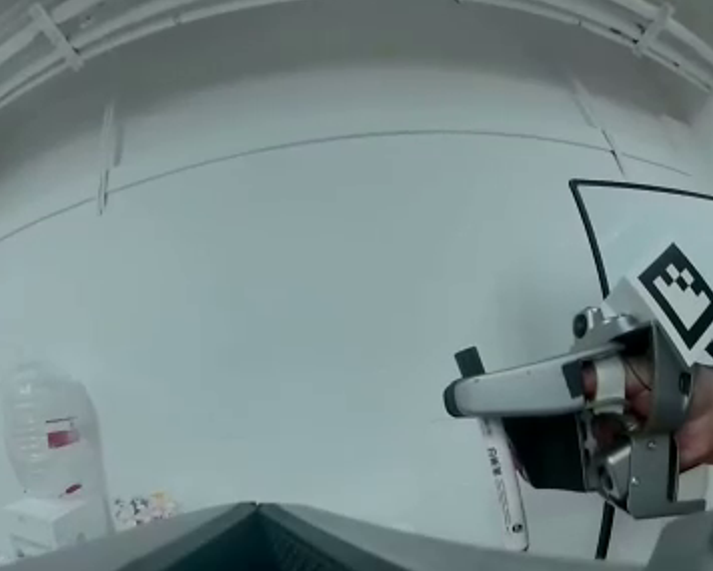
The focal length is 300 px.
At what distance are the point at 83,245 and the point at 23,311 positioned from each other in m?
0.455

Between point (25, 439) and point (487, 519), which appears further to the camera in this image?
point (487, 519)

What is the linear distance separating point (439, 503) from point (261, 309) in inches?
34.97

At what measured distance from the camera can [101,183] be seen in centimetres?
104.3

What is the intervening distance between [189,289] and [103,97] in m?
1.386

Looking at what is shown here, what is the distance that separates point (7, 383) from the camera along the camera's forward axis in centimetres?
51.6

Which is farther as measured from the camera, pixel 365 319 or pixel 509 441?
pixel 365 319

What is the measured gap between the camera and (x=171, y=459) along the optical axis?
2.544 ft

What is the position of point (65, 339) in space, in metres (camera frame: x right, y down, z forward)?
(-1.151, 0.168, 0.830)

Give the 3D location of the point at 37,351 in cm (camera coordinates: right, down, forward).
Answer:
(-132.5, 21.9, 78.9)

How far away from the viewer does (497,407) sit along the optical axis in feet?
0.567

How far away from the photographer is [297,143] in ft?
3.924

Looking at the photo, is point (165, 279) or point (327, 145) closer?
point (165, 279)

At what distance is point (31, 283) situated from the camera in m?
0.873

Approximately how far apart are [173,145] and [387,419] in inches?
55.08

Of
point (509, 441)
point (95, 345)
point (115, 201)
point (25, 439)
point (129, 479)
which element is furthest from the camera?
point (115, 201)

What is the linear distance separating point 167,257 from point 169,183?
0.343 m

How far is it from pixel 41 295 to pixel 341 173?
139.5 centimetres

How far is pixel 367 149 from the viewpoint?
121.8cm

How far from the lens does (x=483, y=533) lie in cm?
86.0

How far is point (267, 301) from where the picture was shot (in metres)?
0.986

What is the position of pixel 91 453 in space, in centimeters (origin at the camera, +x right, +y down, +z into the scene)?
(-94.5, 60.1, 70.0)

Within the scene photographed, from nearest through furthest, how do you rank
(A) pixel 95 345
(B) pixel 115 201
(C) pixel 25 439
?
(C) pixel 25 439
(A) pixel 95 345
(B) pixel 115 201
